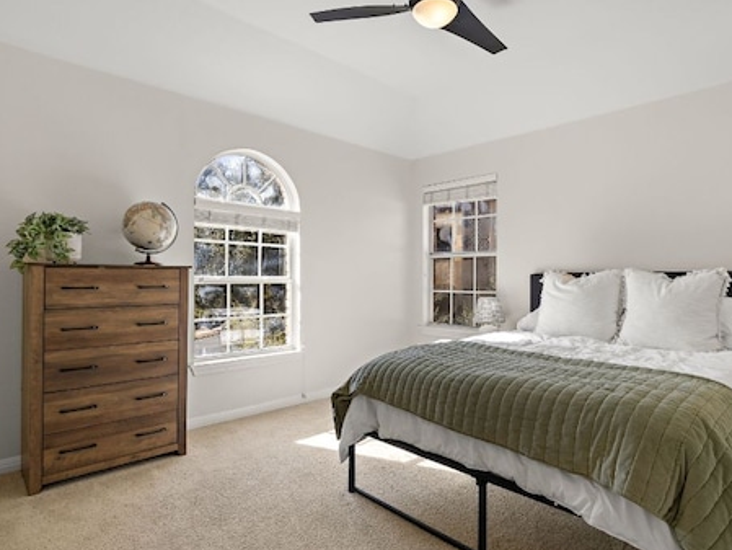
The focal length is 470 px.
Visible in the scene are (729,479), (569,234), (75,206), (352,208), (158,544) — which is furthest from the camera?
(352,208)

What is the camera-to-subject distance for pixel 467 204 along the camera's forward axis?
4.92 m

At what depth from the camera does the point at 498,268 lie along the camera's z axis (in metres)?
4.50

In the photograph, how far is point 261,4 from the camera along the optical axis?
3.09m

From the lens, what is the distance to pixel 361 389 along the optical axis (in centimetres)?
245

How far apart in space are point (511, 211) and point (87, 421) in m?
3.69

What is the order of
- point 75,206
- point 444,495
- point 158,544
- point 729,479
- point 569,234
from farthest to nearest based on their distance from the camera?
point 569,234 → point 75,206 → point 444,495 → point 158,544 → point 729,479

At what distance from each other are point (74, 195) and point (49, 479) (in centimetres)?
173

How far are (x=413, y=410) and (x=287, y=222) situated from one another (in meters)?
2.55

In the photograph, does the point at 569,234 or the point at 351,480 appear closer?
the point at 351,480

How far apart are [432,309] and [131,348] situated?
3209 millimetres

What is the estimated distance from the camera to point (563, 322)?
3.26m

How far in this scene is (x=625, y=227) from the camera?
3.63 meters

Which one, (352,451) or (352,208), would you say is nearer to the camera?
(352,451)

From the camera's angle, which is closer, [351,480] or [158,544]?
[158,544]

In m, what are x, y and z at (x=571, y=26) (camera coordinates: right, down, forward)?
(1.41, -1.69, 3.14)

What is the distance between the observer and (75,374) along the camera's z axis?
2.70 metres

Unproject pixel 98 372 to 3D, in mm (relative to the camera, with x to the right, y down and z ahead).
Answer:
(-1542, 571, 2781)

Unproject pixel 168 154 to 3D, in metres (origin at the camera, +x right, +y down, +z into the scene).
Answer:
(-1.45, -0.89, 3.56)

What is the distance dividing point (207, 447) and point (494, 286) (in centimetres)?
294

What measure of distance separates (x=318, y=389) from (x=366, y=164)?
91.0 inches

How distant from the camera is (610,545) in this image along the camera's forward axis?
194cm

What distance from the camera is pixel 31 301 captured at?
262cm
